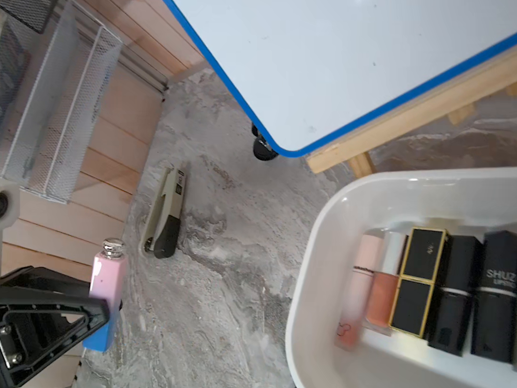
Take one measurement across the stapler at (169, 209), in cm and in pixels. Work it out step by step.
Real size ≈ 14.3 cm
Edge pixels: (154, 254), (182, 171)
Size in the image = √((182 − 154)² + (254 − 171)²) = 88 px
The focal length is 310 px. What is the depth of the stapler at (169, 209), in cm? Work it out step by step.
Distance = focal length × real size ÷ size in the image = 310 × 14.3 ÷ 88 = 50.4 cm
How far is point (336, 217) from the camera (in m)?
0.246
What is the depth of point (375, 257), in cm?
25.7
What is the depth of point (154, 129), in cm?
78.7
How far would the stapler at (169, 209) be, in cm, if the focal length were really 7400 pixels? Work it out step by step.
Distance = focal length × real size ÷ size in the image = 7400 × 14.3 ÷ 88 = 1202.5 cm
